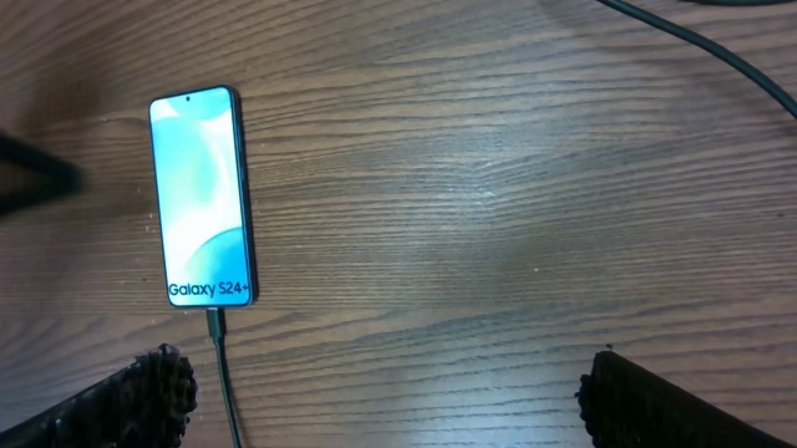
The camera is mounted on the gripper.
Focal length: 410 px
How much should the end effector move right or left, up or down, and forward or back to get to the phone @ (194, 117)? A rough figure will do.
Left: 15 cm, up: 2 cm, forward: 22 cm.

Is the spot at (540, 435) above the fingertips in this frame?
No.

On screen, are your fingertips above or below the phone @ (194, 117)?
Below.

